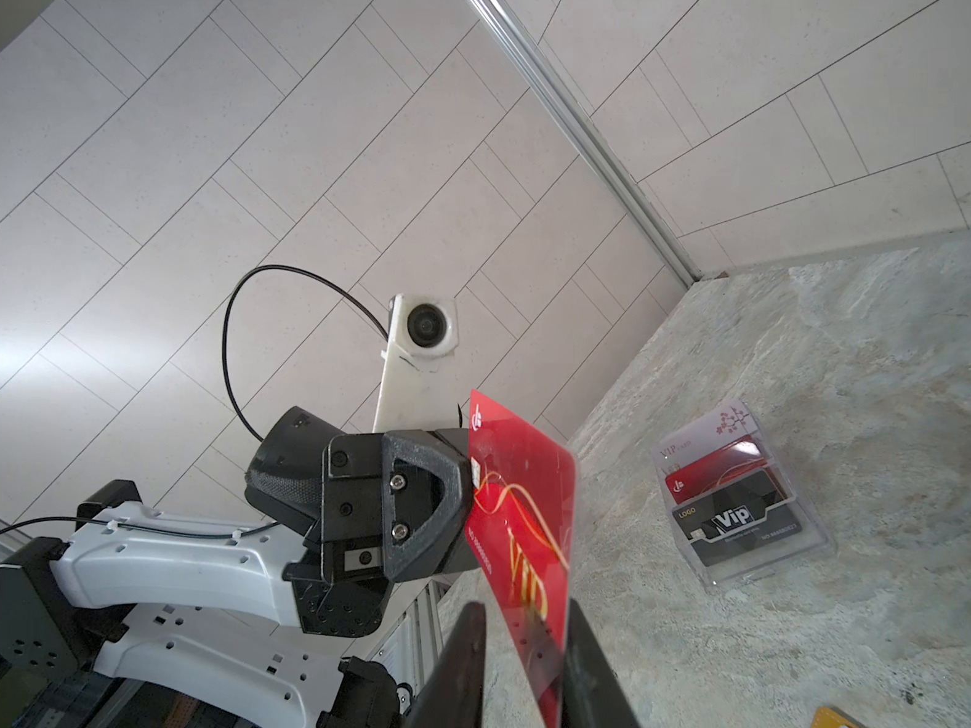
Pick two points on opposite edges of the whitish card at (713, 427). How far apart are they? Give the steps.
Actual size ≈ 9.7 cm
Endpoints: (654, 459), (748, 410)
Size in the image = sqrt((748 - 654)^2 + (459 - 410)^2) = 106 px
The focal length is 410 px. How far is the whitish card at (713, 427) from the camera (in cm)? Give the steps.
Depth = focal length * actual size / size in the image = 410 * 9.7 / 106 = 37.5 cm
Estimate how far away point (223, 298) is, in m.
0.647
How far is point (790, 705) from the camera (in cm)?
27.2
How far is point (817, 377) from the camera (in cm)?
42.7
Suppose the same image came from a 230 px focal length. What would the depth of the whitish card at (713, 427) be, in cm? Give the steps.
Depth = focal length * actual size / size in the image = 230 * 9.7 / 106 = 21.0 cm
